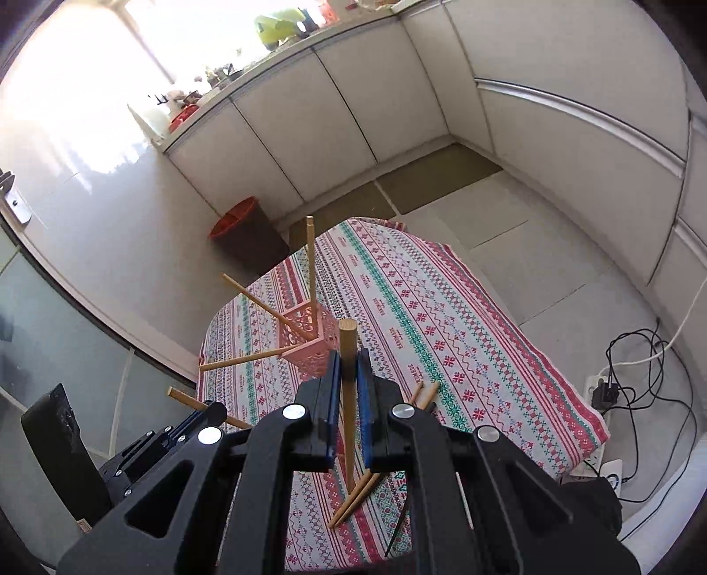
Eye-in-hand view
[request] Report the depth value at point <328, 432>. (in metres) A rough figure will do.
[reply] Roughly 0.07 m.
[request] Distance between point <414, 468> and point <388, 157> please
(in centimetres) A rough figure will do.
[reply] My estimate is 135 cm.
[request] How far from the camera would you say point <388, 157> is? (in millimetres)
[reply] Close to 1196 mm.
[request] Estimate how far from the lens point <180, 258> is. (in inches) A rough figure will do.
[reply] Maybe 34 in.
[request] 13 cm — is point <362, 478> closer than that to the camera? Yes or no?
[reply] No
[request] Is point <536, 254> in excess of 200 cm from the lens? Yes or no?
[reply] No
